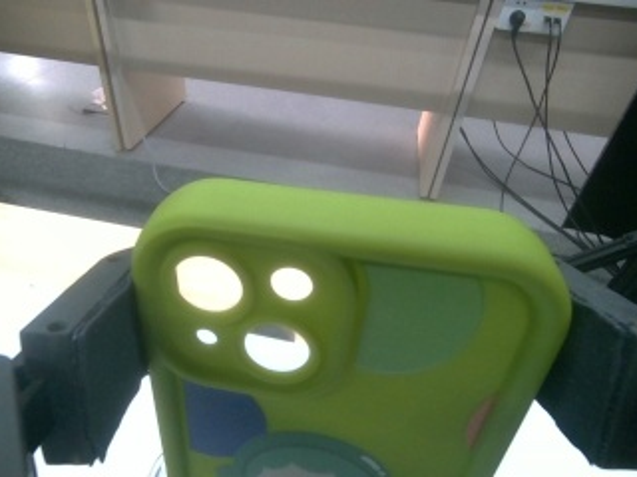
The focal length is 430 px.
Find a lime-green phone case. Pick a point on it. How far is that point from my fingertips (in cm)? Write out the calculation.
Where the fingertips would meet: pixel (319, 264), depth ~ 11.2 cm
Lime-green phone case: pixel (357, 315), depth ~ 7.7 cm
Forward = object depth - fingertip depth = 7.7 - 11.2 = -3.5 cm
Right of the fingertips ~ 0.4 cm
Down from the fingertips ~ 0.7 cm
Straight-line distance = sqrt(forward**2 + right**2 + down**2) = sqrt((-3.5)**2 + 0.4**2 + 0.7**2) = 3.6 cm
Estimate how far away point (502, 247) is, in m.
0.07
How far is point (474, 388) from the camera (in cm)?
7.9
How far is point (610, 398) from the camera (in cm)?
6.8
